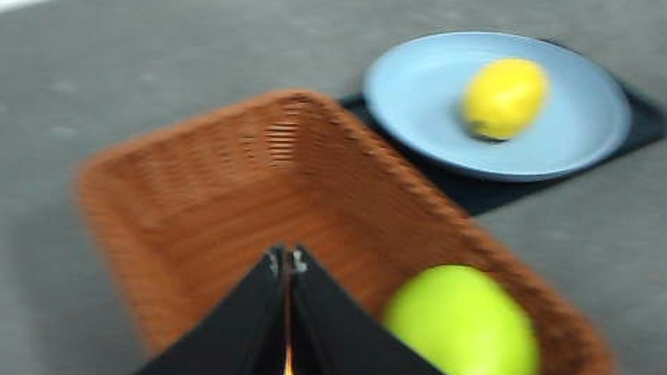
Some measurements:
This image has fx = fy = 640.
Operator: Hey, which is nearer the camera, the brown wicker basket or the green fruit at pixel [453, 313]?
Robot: The green fruit, I think.
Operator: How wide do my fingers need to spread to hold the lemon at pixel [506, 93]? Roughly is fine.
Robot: About 74mm, judging by the image.
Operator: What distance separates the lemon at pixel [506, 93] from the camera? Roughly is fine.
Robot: Looks like 484mm.
